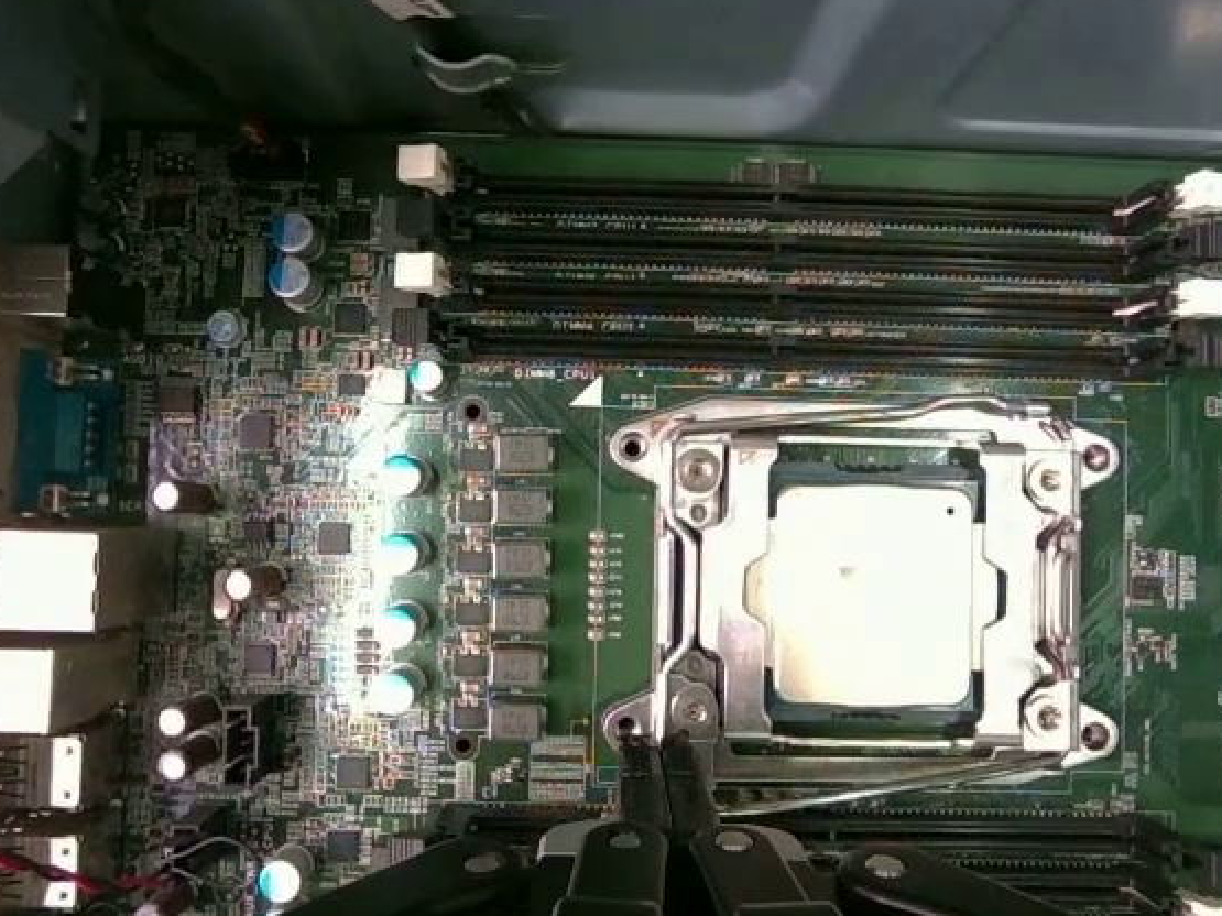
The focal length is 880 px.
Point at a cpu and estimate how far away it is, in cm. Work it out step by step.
Position in the image: (877, 591)
Edge pixels: (747, 596), (972, 596)
Span in pixels = 972 - 747 = 225 px
Real span ~ 4.4 cm
Depth = focal length * real span / span in pixels = 880 * 4.4 / 225 = 17.2 cm
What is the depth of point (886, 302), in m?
0.18
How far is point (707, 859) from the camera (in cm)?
10.9
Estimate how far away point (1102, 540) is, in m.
0.18
